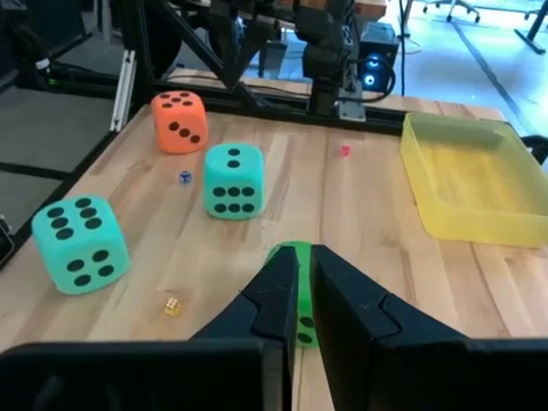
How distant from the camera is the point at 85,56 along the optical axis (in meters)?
2.985

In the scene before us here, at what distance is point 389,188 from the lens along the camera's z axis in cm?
59.9

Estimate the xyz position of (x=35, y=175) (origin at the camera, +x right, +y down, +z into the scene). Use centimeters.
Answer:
(-120.5, -15.3, 186.6)

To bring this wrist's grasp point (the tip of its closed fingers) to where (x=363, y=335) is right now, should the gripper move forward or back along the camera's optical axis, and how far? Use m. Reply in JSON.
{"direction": "back", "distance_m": 0.044}

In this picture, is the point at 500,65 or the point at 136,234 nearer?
the point at 136,234

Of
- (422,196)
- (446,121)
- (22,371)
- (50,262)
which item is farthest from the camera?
(446,121)

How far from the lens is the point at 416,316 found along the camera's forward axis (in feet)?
0.219

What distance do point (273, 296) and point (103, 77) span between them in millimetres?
837

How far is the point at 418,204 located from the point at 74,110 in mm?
2423

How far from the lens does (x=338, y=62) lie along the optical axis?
2.069 feet

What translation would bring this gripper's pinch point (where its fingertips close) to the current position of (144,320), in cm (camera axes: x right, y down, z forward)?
(-15.1, 10.6, 29.2)

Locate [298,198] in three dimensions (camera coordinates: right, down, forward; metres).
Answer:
(0.037, -0.011, 0.568)

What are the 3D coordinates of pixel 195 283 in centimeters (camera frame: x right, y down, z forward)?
(-9.3, 9.2, 44.1)

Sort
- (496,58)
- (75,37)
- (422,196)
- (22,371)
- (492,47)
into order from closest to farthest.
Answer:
1. (22,371)
2. (422,196)
3. (75,37)
4. (496,58)
5. (492,47)

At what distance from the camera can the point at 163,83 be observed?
770 millimetres

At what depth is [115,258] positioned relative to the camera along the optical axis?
413mm

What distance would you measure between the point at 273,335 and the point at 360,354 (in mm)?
19

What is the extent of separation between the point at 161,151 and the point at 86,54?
298.0 cm

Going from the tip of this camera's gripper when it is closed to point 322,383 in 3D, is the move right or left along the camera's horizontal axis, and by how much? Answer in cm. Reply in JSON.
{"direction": "right", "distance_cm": 3.7}

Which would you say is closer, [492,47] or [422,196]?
[422,196]

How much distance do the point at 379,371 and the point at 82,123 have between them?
8.364ft

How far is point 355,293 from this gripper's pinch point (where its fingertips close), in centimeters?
3.4

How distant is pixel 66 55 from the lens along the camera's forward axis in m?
2.984

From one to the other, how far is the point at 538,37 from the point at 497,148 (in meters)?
4.555

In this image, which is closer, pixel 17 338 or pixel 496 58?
pixel 17 338

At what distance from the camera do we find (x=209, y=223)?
515mm

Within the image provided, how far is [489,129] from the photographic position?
2.185 ft
